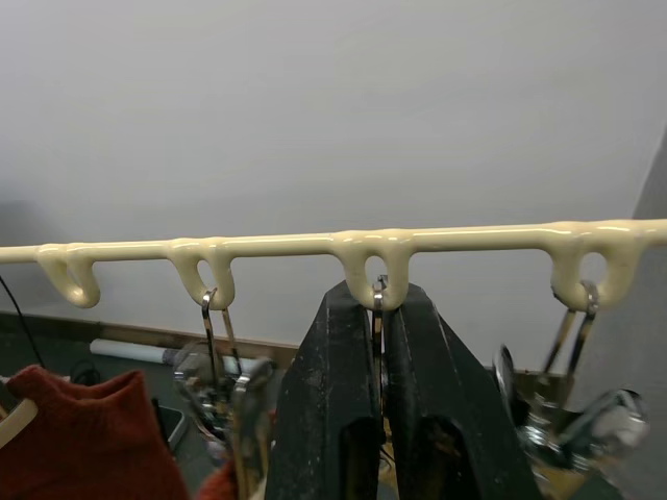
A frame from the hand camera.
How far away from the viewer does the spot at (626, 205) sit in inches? Roughly 29.5in from the viewpoint.
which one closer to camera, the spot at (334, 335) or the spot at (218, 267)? That's the spot at (334, 335).
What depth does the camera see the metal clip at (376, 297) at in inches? 3.2in.
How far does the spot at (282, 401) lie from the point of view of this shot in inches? 2.5in or so.
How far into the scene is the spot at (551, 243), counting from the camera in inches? Depth: 3.2in.
